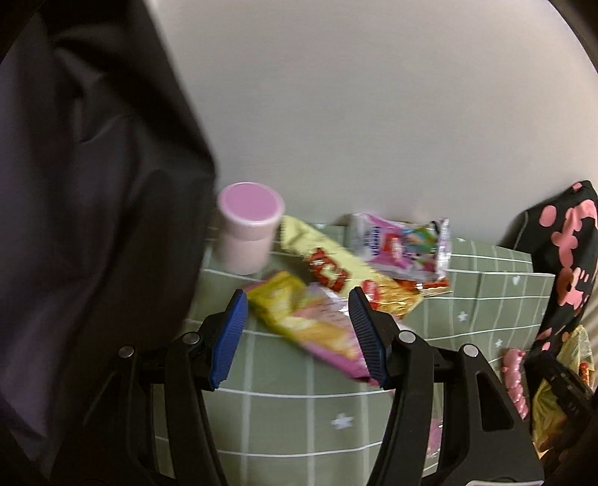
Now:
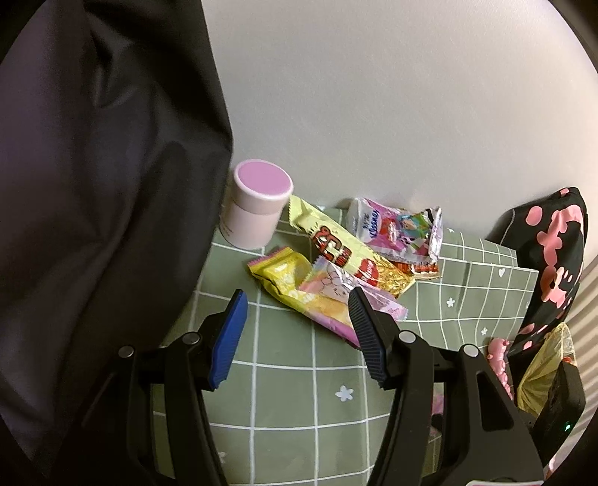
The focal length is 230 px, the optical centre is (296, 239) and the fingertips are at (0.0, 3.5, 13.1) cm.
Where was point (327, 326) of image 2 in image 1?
[324, 355]
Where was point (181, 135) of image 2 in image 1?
[164, 163]
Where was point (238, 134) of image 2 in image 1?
[225, 155]
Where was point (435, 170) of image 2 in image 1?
[438, 177]
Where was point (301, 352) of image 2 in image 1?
[296, 380]
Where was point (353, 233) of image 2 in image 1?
[353, 252]
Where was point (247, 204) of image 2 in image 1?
[235, 230]
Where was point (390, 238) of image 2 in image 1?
[394, 255]
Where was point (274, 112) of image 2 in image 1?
[258, 130]
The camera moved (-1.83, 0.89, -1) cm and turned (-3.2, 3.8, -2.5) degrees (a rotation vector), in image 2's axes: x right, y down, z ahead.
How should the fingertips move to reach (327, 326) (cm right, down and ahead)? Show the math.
In image 1: (324, 355)
Lens distortion: large, but it has little effect on this depth
Without the rotation = (324, 355) rotated by (3.2, -3.8, 2.5) degrees = (303, 340)
Shift in x = 303 - 327 = -24 px
Pixels from centre = 303 - 296 = 7 px
Depth = (focal length * move right - pixels from centre * move ahead) / shift = (230 * (-1.83) - 7 * (-1)) / (-24) = (-420.9 - (-7)) / (-24) = -413.9 / (-24) = 17.2 cm
Right of the camera ≈ 2.5 cm
Down from the camera ≈ 6.9 cm
From the fingertips = (right, down, depth) - fingertips = (2.5, 6.9, 17.2) - (0.0, 3.5, 13.1) = (2.5, 3.4, 4.1) cm
Would closing now pinch that exact spot? no
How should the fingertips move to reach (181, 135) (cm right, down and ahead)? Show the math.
In image 1: (164, 163)
Lens distortion: large, but it has little effect on this depth
Without the rotation = (164, 163) rotated by (3.2, -3.8, 2.5) degrees = (144, 138)
Shift in x = 144 - 181 = -37 px
Pixels from centre = 144 - 296 = -152 px
Depth = (focal length * move right - pixels from centre * move ahead) / shift = (230 * (-1.83) - (-152) * (-1)) / (-37) = (-420.9 - 152) / (-37) = -572.9 / (-37) = 15.5 cm
Right of the camera ≈ -9.3 cm
Down from the camera ≈ -8.4 cm
From the fingertips = (right, down, depth) - fingertips = (-9.3, -8.4, 15.5) - (0.0, 3.5, 13.1) = (-9.3, -11.9, 2.4) cm
Would closing now pinch that exact spot? no
